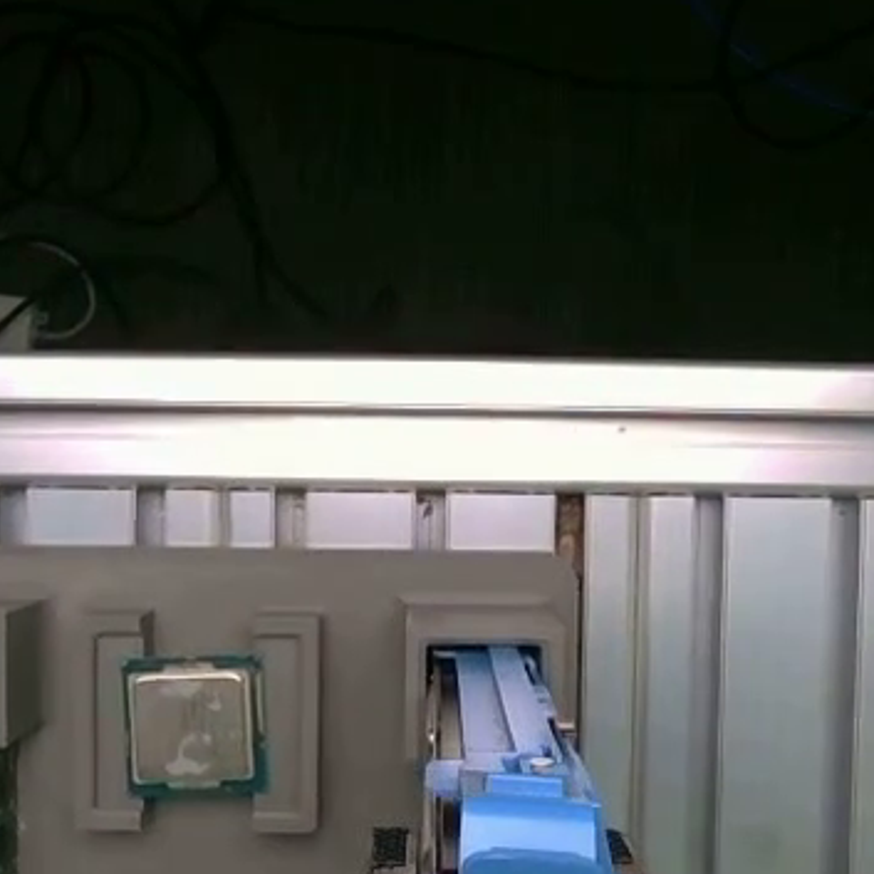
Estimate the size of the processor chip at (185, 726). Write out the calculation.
Physical span ≈ 3.5 cm
Edge pixels: (126, 728), (257, 724)
Apparent span = √((257 - 126)² + (728 - 724)²) = 131 px
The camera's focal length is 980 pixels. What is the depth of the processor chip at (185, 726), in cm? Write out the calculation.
Depth = focal length × physical span / apparent span = 980 × 3.5 / 131 = 26.2 cm
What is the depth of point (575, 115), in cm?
111.1
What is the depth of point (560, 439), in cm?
28.2
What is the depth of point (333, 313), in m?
1.114
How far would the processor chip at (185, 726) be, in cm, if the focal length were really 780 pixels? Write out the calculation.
Depth = focal length × physical span / apparent span = 780 × 3.5 / 131 = 20.8 cm
